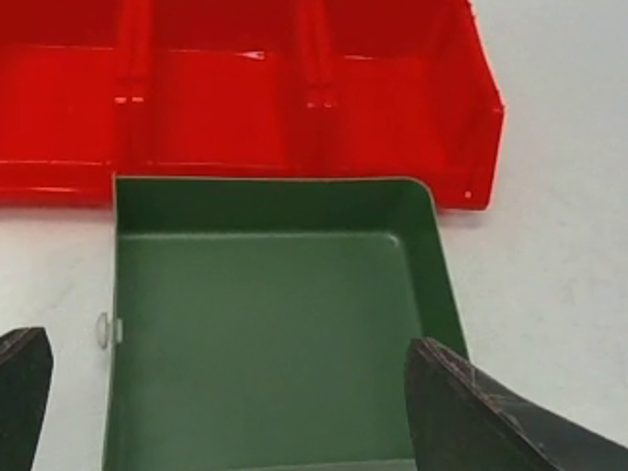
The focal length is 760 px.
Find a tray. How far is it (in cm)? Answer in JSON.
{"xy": [272, 303], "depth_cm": 48.5}
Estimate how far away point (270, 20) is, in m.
0.57
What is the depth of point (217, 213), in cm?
49.1
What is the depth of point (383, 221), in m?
0.51
